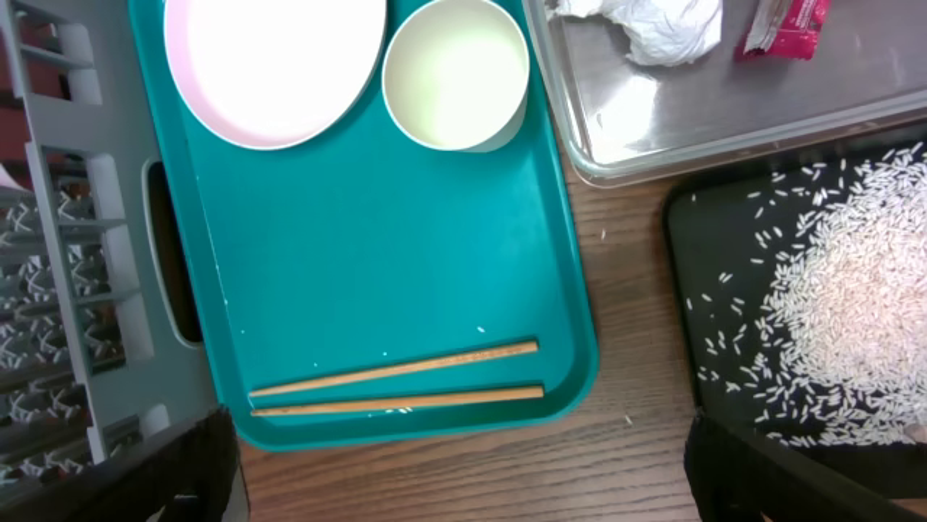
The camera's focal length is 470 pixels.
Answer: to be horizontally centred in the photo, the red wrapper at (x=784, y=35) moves left.
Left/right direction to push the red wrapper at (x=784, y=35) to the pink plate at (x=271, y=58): left.
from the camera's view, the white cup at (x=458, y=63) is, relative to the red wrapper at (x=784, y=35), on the left.
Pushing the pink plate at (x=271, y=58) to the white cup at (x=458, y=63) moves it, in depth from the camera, closer
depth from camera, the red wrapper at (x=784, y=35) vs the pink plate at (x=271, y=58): closer
